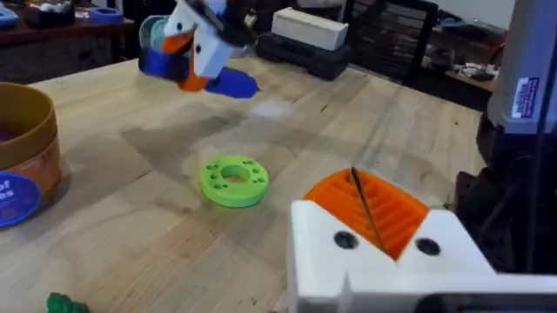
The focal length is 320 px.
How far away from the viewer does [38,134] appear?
305 mm

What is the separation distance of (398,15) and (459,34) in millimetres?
438

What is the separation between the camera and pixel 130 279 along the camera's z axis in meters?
0.297

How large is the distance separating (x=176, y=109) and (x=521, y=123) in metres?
0.508

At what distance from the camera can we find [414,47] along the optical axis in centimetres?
145.4

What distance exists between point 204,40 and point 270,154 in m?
0.199

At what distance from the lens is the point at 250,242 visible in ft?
1.171

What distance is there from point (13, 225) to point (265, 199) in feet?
0.892

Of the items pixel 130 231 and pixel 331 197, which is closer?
pixel 331 197

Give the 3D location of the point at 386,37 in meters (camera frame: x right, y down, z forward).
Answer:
(0.523, -0.575, 1.494)

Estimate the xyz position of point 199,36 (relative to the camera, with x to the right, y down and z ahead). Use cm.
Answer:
(-9.3, -15.0, 38.7)

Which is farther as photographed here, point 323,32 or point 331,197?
point 323,32

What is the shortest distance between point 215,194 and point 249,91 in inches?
7.38

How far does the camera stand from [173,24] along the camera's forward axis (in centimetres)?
40.8

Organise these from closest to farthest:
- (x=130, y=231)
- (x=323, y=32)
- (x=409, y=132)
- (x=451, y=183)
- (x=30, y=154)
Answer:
(x=30, y=154)
(x=130, y=231)
(x=451, y=183)
(x=409, y=132)
(x=323, y=32)

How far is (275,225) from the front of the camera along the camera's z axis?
0.385m

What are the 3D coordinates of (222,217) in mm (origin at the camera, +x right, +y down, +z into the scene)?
(-64, 70, 379)

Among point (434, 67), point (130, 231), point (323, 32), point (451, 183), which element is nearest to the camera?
point (130, 231)

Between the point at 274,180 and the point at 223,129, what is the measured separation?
15.1cm

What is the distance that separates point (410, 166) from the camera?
0.550 metres

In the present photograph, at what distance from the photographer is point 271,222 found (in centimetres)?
38.7

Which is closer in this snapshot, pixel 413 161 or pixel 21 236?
pixel 21 236

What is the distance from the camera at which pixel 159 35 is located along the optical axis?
68.9 cm
